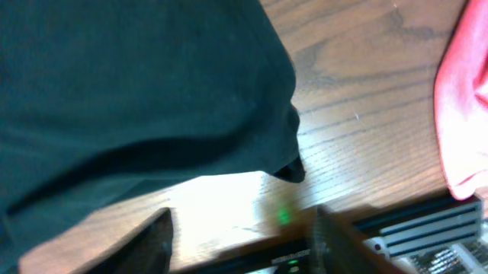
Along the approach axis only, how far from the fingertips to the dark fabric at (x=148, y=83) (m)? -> It's 0.130 m.
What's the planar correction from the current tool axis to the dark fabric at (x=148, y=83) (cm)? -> You'd move 7.8 cm left and 2.6 cm up.
